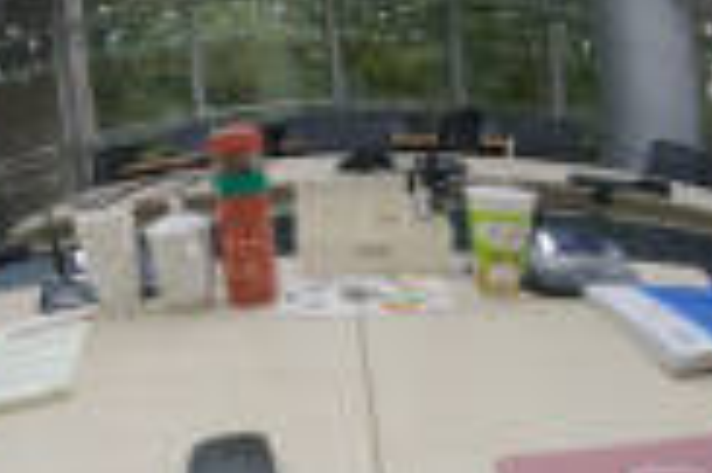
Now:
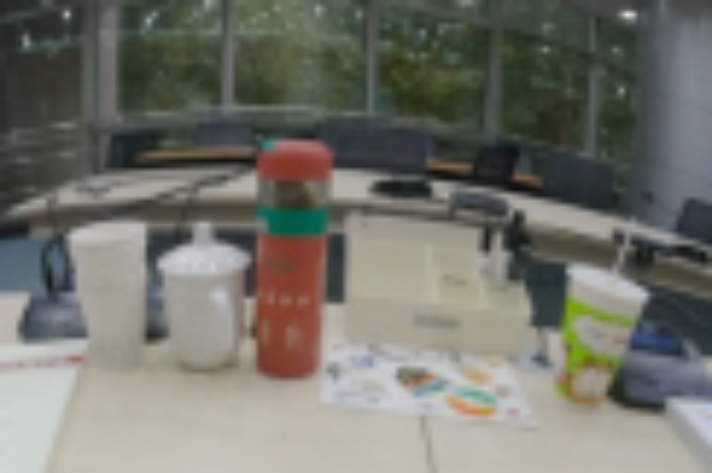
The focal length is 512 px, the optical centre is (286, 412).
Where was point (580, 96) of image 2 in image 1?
[544, 56]
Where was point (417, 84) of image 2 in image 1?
[387, 66]
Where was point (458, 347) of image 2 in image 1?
[394, 269]
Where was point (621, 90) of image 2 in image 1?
[586, 45]
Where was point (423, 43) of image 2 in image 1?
[386, 25]
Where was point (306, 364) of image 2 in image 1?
[266, 292]
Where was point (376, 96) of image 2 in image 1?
[345, 82]
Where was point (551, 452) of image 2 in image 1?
[466, 328]
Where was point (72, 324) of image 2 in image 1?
[83, 296]
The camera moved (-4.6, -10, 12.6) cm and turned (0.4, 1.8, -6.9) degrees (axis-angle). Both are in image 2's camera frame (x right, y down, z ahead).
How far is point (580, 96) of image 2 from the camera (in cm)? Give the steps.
Same point in image 1: (544, 56)
Lens distortion: too large to triangulate
Depth by eye: about 407.3 cm
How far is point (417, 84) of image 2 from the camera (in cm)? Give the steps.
Same point in image 1: (387, 66)
Lens distortion: too large to triangulate
Depth by eye: about 427.1 cm
